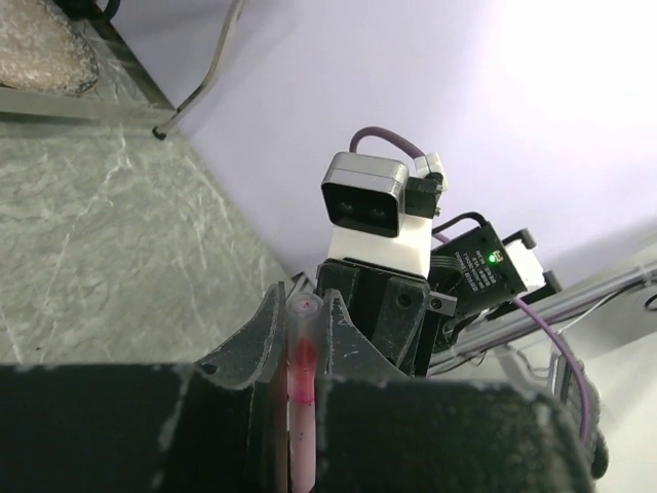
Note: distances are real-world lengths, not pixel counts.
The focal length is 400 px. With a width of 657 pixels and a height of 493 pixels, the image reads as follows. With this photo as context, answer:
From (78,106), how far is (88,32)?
197 mm

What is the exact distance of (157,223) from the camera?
1.830 ft

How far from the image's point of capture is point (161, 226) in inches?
22.10

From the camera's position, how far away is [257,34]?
682 mm

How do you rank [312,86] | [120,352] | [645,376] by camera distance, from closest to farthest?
[120,352] < [312,86] < [645,376]

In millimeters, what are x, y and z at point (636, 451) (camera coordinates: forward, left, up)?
(941, -732, -478)

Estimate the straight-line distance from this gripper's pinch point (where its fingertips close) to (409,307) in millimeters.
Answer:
72

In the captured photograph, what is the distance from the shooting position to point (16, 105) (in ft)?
1.288

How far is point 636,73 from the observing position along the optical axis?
61.4 centimetres

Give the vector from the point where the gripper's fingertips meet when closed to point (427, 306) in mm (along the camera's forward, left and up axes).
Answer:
(65, -59, -13)

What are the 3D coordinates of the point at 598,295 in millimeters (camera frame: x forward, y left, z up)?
(698, -478, -81)

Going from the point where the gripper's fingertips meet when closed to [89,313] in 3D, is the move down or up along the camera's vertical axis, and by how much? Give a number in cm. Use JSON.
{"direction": "down", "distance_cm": 4.9}

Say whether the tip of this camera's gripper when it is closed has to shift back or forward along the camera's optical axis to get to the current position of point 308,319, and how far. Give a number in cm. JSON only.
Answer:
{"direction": "back", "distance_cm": 3.8}

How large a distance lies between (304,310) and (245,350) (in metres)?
0.032

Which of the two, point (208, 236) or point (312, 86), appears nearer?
point (208, 236)

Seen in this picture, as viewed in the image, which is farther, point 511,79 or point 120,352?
point 511,79

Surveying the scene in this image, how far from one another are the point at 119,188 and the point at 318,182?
349 mm

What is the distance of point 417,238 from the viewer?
22.1 centimetres

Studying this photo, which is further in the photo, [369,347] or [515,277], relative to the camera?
[515,277]

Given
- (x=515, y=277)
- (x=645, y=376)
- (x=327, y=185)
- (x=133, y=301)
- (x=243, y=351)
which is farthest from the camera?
(x=645, y=376)

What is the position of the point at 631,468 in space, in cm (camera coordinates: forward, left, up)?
(95.8, -73.3, -52.8)

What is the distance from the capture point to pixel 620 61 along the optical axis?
2.007ft

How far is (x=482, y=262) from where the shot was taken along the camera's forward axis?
27.1 centimetres

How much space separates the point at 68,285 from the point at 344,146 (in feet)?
1.603

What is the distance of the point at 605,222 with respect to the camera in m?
0.707

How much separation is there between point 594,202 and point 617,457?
2.208ft

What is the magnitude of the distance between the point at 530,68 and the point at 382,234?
0.573 metres
